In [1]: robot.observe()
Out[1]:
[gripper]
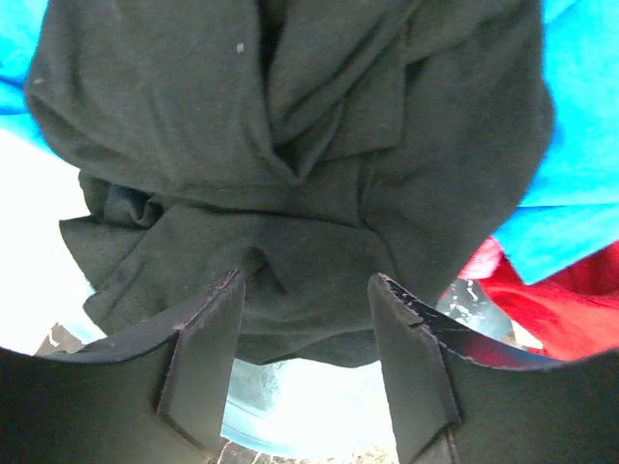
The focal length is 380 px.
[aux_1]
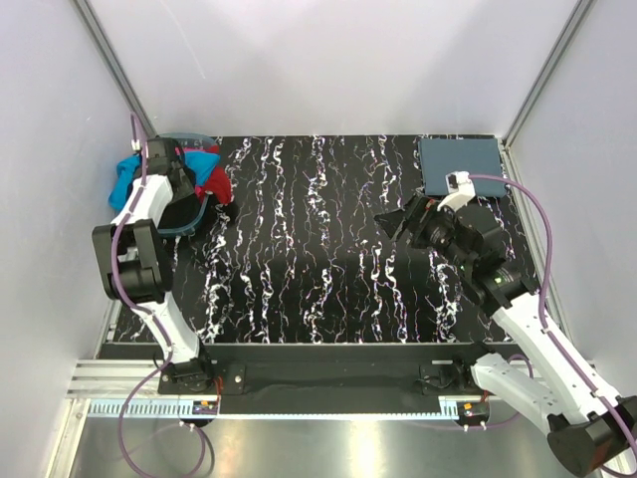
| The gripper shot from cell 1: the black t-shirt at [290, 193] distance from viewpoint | 146 millimetres |
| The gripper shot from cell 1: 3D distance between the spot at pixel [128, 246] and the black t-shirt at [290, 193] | 83 millimetres |
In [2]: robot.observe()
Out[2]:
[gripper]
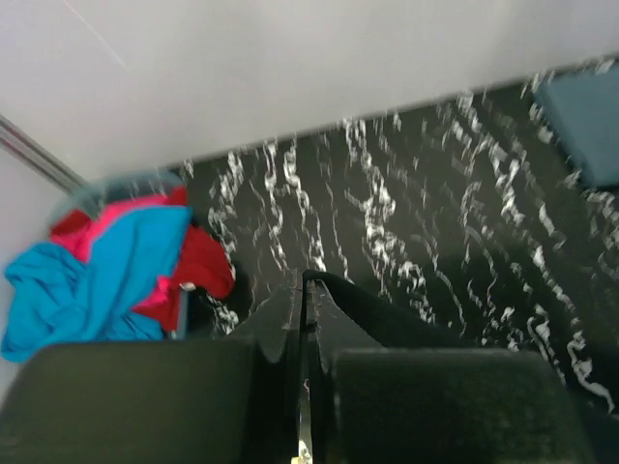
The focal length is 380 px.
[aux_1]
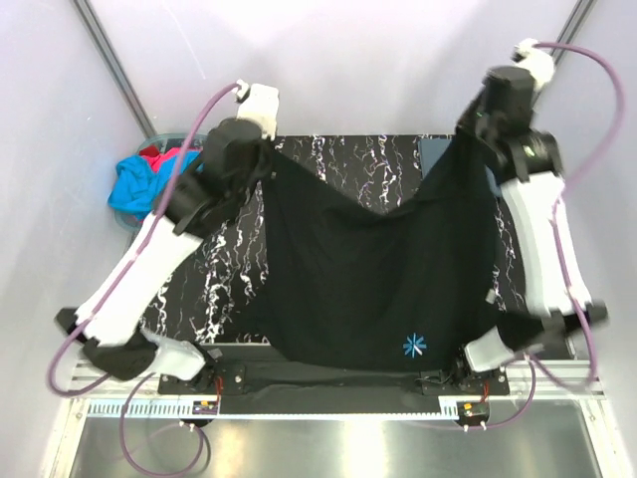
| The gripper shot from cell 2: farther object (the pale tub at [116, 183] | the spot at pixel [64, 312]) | The pale tub at [116, 183] |
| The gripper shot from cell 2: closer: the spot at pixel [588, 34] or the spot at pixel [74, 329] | The spot at pixel [74, 329] |
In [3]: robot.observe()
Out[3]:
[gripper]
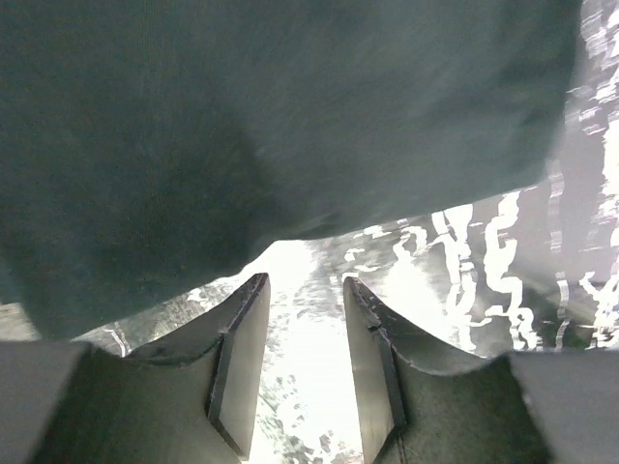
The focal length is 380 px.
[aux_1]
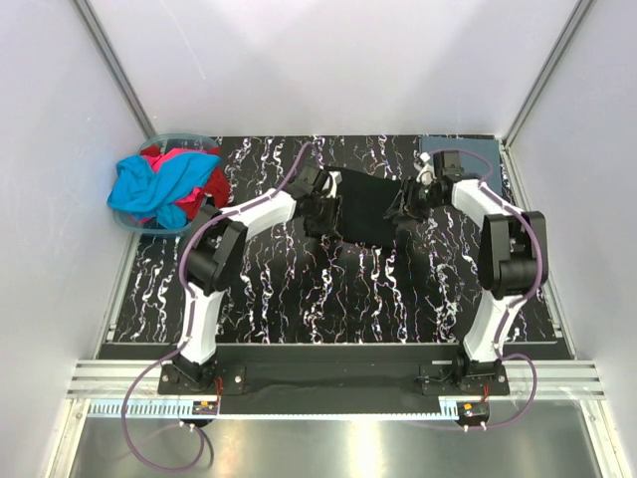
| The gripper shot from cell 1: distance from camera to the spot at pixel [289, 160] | 132 millimetres |
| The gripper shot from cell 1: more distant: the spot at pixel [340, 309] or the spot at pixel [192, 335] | The spot at pixel [340, 309] |
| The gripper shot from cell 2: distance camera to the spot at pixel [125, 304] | 562 millimetres |
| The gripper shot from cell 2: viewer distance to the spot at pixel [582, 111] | 619 millimetres |
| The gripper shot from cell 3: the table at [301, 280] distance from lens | 194 millimetres |
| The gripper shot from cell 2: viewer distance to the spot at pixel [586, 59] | 684 millimetres |
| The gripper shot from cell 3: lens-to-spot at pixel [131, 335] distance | 166 millimetres |
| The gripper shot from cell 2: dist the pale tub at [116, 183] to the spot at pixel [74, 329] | 324 millimetres |
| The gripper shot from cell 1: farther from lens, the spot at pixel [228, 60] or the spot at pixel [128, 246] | The spot at pixel [128, 246] |
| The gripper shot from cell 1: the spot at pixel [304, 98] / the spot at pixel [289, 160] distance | 22 millimetres |
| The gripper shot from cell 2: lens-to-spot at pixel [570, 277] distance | 531 millimetres |
